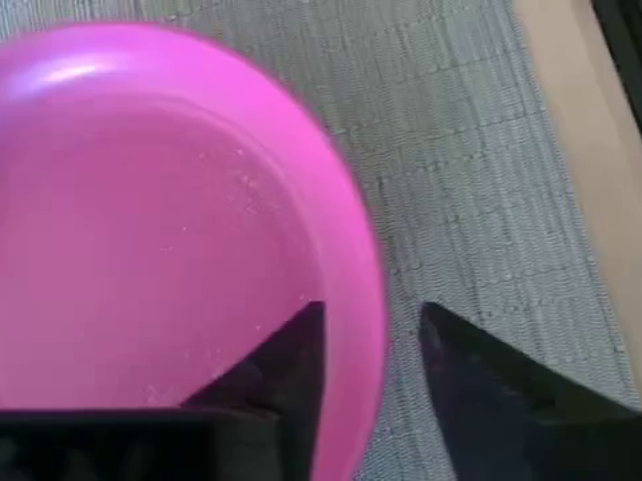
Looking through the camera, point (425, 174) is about 149 mm away.
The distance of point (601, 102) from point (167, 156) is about 149 mm.
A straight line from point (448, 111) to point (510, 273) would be 60 mm long.
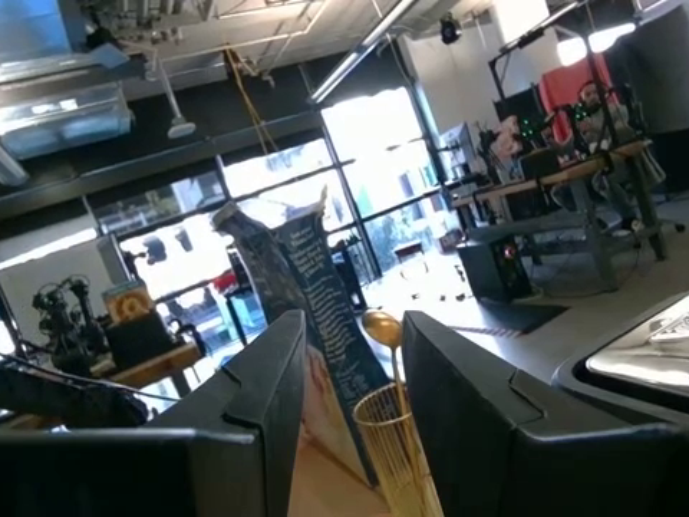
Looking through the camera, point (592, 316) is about 2677 mm away.
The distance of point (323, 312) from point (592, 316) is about 2649 mm.
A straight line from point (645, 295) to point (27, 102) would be 4361 mm long.
